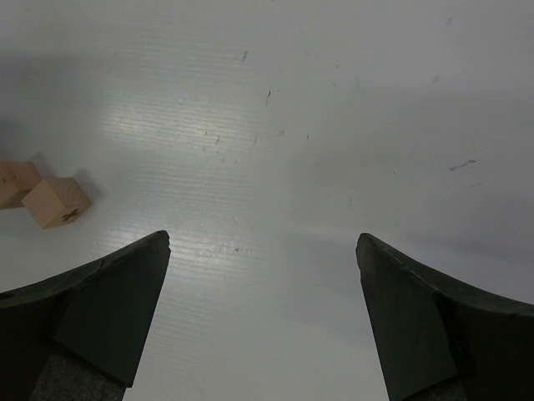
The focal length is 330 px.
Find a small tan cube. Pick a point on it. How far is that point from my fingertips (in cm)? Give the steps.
Where the fingertips would meet: at (261, 239), depth: about 14.9 cm
Small tan cube: at (56, 202), depth: about 25.3 cm
Forward = object depth - fingertip depth = 25.3 - 14.9 = 10.4 cm
Right of the fingertips: about -16.4 cm
Down from the fingertips: about -1.5 cm
Distance = sqrt(forward^2 + right^2 + down^2) = sqrt(10.4^2 + (-16.4)^2 + (-1.5)^2) = 19.5 cm
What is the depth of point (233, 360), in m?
0.273
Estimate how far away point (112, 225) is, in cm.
27.9
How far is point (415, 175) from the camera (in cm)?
23.8
